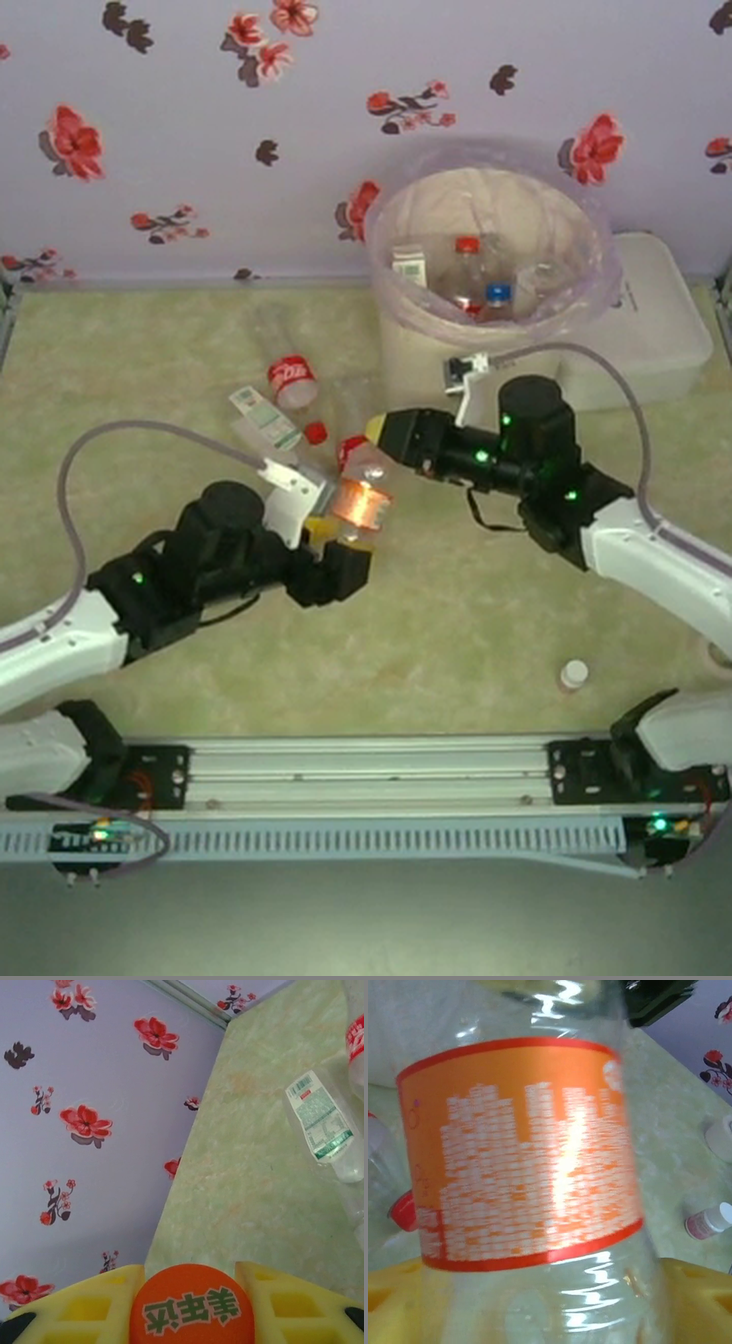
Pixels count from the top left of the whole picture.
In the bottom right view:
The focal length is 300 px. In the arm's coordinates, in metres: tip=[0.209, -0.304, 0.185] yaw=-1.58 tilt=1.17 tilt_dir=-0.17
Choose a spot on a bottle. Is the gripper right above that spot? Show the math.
Bottle: pixel (525, 1151)
Going straight down, the gripper lands at: (550, 1253)
Error right in the picture ~ -0.021 m
Error up in the picture ~ 0.005 m
Picture right, in the arm's axes = (cos(yaw), sin(yaw)) = (cos(-1.58), sin(-1.58)) = (-0.009, -1.000)
Picture up, in the arm's axes = (-sin(yaw), cos(yaw)) = (1.000, -0.009)
Move = error right * picture right + error up * picture up = -0.021 * (-0.009, -1.000) + 0.005 * (1.000, -0.009) = (0.005, 0.021) m
Goal = tip + move = (0.209, -0.304) + (0.005, 0.021) = (0.214, -0.283) m
Length of the move = sqrt(0.005**2 + 0.021**2) = 0.022 m
Lined up (within 0.02 m)? 0.022 >= 0.02, so no
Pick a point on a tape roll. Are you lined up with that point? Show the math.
Tape roll: pixel (731, 1136)
Going straight down, the gripper lands at: (550, 1253)
Error right in the picture ~ 0.329 m
Error up in the picture ~ 0.257 m
Picture right, in the arm's axes = (cos(yaw), sin(yaw)) = (cos(-1.58), sin(-1.58)) = (-0.009, -1.000)
Picture up, in the arm's axes = (-sin(yaw), cos(yaw)) = (1.000, -0.009)
Move = error right * picture right + error up * picture up = 0.329 * (-0.009, -1.000) + 0.257 * (1.000, -0.009) = (0.254, -0.331) m
Goal = tip + move = (0.209, -0.304) + (0.254, -0.331) = (0.463, -0.635) m
Length of the move = sqrt(0.254**2 + (-0.331)**2) = 0.417 m
Lined up (within 0.02 m)? 0.417 >= 0.02, so no
